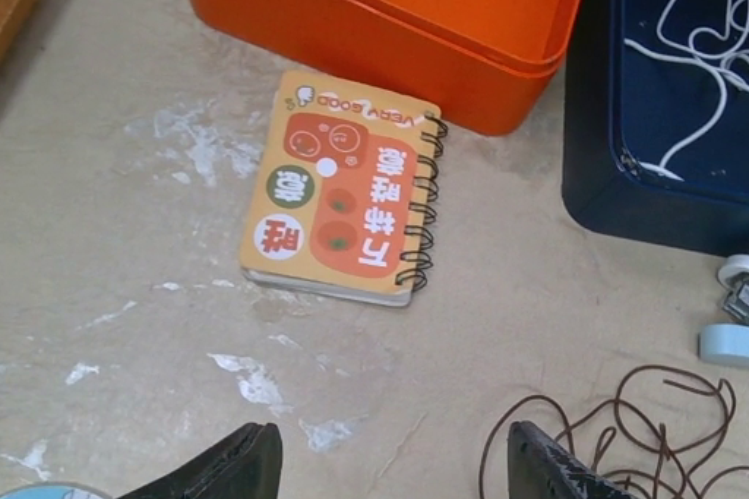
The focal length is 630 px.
**Question:** With an aperture of 10 centimetres, is the gripper too narrow for the spiral notebook? Format: JSON
**Answer:** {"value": false}

**Question:** Which direction in the image, down or up, should the navy bin seen at [641, 101] be moved toward the spiral notebook? Format: JSON
**Answer:** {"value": "down"}

**Question:** Horizontal position check: is the navy bin seen at [641, 101] right or left of the spiral notebook in the image? Format: JSON
**Answer:** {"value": "right"}

